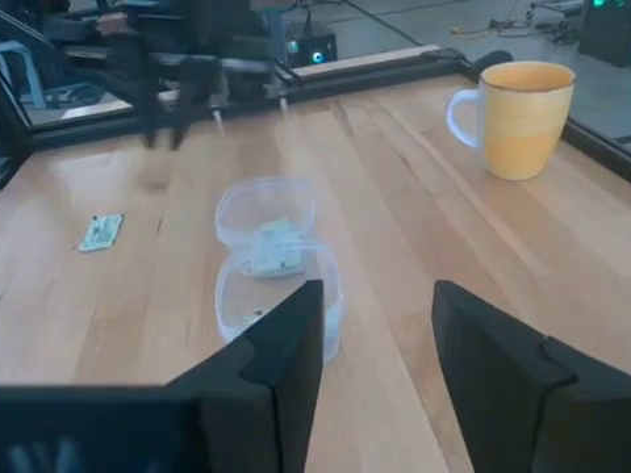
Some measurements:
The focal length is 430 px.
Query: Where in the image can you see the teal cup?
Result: I can't find the teal cup in this picture.
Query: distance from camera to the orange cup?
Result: 39.7 cm.
